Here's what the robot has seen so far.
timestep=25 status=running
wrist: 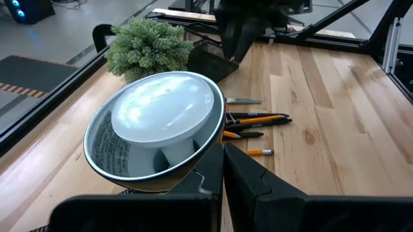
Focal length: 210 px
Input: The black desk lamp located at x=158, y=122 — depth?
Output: Estimated at 16.7 cm.
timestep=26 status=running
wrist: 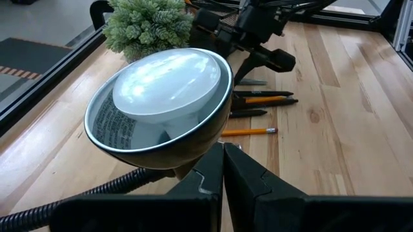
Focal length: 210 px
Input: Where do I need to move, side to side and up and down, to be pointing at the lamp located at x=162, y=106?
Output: 4.3 cm left and 1.1 cm up in the gripper frame.
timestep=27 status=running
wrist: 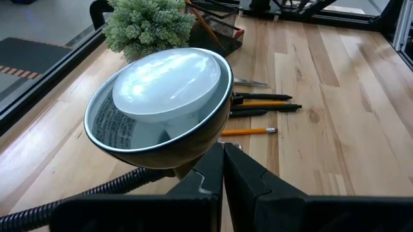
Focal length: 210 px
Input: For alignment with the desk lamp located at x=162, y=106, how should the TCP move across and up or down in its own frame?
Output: Needs 4.4 cm left and 1.1 cm up to point at the desk lamp located at x=162, y=106.
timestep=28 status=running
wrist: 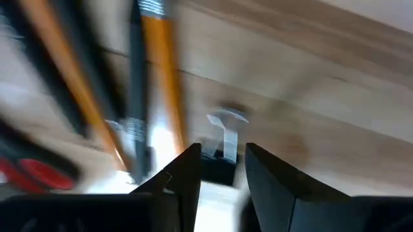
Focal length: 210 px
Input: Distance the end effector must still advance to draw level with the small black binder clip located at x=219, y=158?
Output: Approximately 2.5 cm.
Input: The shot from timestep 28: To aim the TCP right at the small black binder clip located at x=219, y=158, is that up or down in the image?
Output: Down in the wrist-cam view.
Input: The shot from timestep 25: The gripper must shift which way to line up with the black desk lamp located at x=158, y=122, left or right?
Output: Left!
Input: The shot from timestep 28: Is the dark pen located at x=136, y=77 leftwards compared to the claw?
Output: yep
